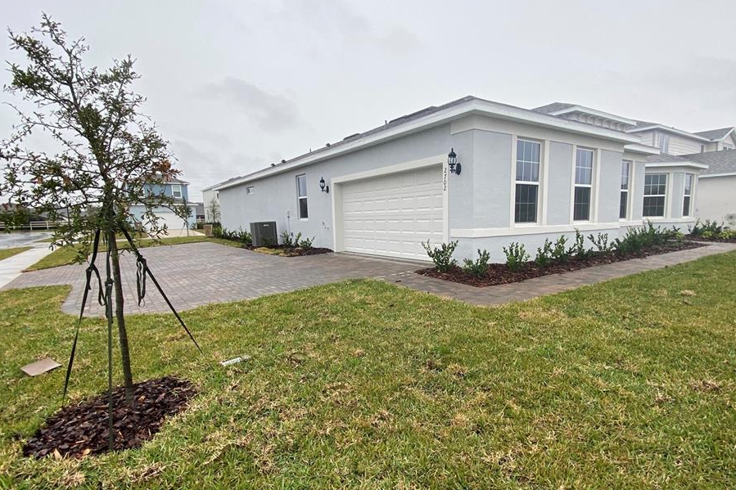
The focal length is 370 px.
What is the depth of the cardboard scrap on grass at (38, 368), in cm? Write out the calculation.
Endpoints: (23, 372), (57, 361)
Actual size ≈ 35.3 cm
Size in pixels = √((57 - 23)² + (372 - 361)²) = 36 px
Distance from the camera = focal length × actual size / size in pixels = 370 × 35.3 / 36 = 362.8 cm
